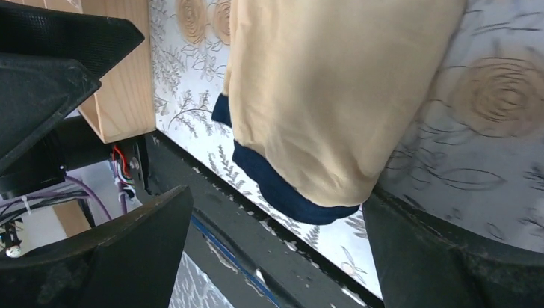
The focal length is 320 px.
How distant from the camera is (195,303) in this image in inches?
15.15

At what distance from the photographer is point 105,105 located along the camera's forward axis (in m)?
0.272

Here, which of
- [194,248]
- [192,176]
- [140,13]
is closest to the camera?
[140,13]

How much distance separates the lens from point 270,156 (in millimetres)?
137

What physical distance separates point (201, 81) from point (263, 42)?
10.9 centimetres

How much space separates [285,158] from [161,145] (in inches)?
8.66

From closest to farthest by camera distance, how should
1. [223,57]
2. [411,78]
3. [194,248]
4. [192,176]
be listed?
[411,78] < [223,57] < [192,176] < [194,248]

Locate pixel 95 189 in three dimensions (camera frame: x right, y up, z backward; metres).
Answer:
(-0.325, -0.065, -0.596)

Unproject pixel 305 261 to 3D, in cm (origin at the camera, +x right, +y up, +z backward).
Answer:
(2.1, -6.7, -20.1)

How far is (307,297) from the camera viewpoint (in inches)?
8.32

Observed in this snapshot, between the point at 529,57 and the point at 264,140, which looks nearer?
the point at 529,57

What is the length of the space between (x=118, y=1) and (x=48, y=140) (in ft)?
0.655

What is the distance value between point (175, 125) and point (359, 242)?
0.189 m

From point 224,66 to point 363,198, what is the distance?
127 mm

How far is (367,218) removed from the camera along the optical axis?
145mm

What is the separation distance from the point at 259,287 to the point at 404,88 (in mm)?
197

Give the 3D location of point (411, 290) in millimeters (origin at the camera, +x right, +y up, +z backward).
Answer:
(42, -41, -97)

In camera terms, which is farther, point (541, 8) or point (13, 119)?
point (13, 119)

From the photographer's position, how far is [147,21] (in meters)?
0.261

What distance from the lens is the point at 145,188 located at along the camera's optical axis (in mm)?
382

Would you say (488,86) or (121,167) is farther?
(121,167)

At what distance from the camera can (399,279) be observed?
107mm

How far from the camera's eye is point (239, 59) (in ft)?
0.460
